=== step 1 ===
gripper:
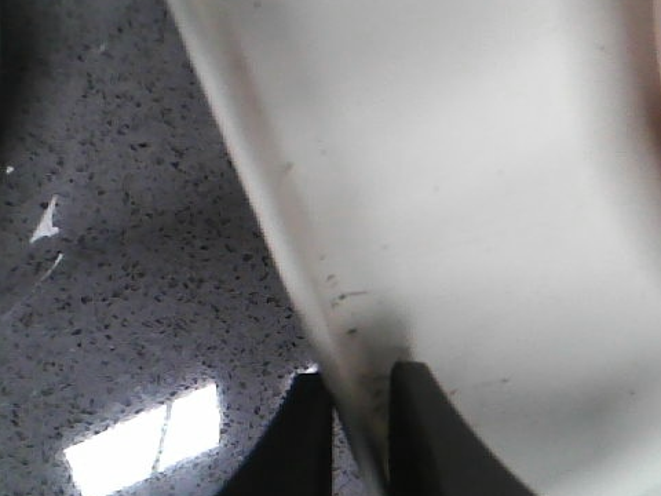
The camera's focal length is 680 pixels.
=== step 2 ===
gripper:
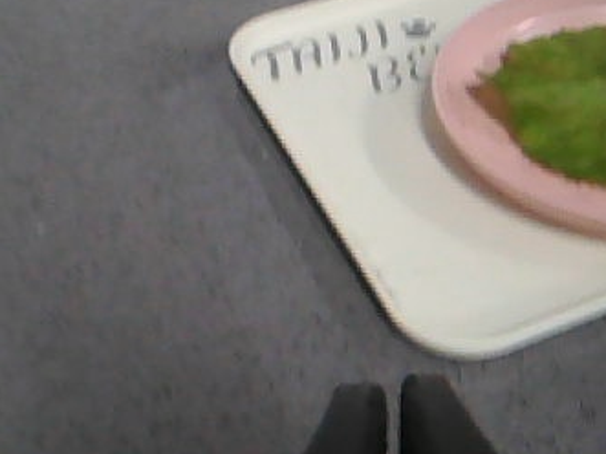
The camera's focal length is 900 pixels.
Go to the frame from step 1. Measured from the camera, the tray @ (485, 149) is 0.12 metres away.
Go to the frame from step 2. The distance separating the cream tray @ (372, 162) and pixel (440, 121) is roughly 0.04 metres.
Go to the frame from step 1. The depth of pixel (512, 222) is 0.13 metres.
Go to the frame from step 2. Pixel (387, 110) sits 0.45 metres from the camera.
